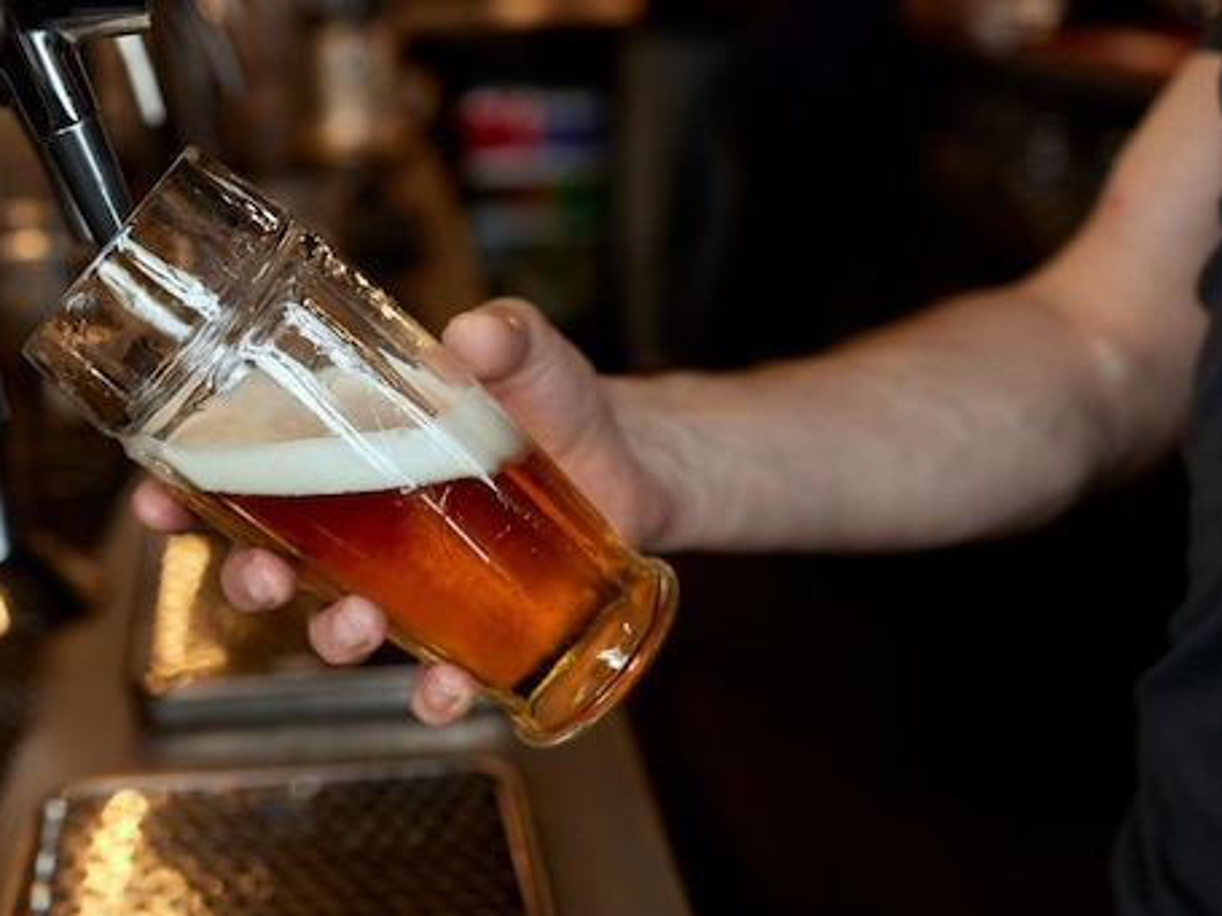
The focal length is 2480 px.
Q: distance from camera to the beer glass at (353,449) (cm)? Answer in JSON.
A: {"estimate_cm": 54.3}
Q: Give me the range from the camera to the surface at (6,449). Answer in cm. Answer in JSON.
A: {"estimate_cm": 78.1}
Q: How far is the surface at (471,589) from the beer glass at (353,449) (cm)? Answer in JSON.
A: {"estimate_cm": 4.4}
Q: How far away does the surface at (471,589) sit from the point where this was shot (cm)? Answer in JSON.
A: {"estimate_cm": 55.9}
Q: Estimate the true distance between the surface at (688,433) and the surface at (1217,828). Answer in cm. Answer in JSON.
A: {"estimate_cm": 18.6}
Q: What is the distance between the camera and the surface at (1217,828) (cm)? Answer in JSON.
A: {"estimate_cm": 59.2}
